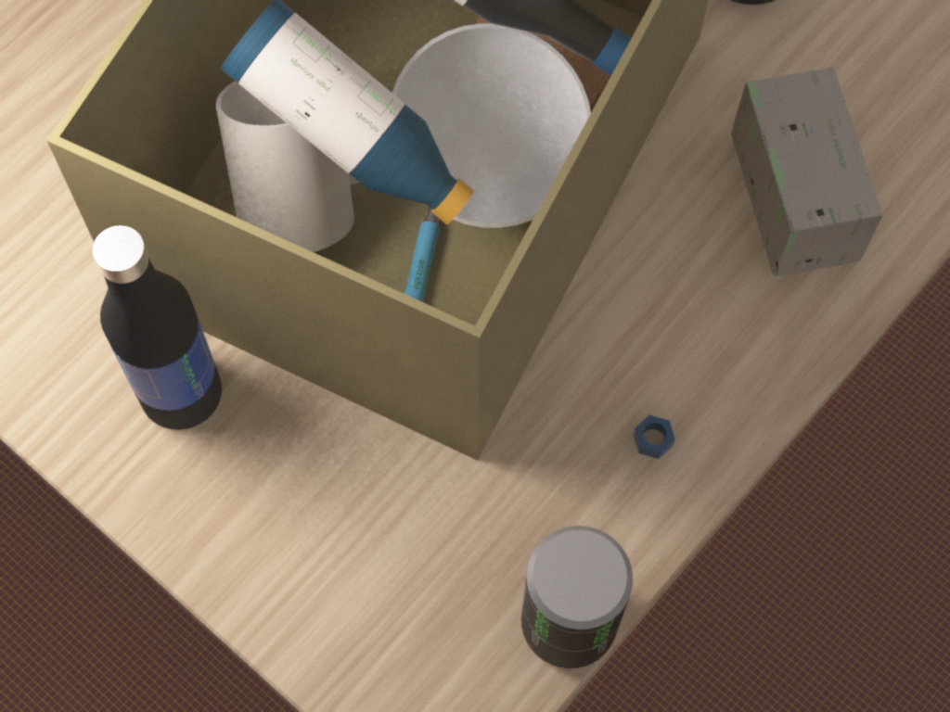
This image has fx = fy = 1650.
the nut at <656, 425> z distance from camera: 1177mm
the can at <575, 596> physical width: 62mm
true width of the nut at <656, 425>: 29mm
